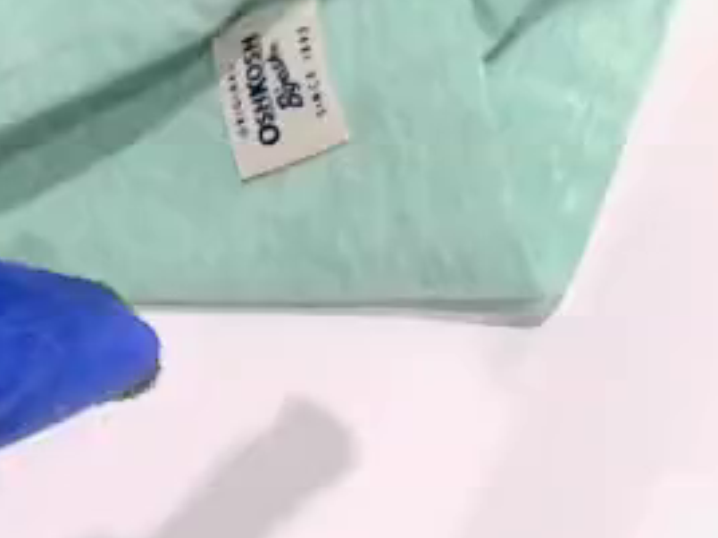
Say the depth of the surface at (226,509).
178 millimeters.
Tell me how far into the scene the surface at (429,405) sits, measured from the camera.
169 millimeters.
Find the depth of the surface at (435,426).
168 millimeters.
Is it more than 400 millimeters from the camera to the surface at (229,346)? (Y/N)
N.
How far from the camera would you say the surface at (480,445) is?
165 millimeters.
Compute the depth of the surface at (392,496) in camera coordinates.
168 millimeters.
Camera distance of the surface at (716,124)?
164 millimeters.
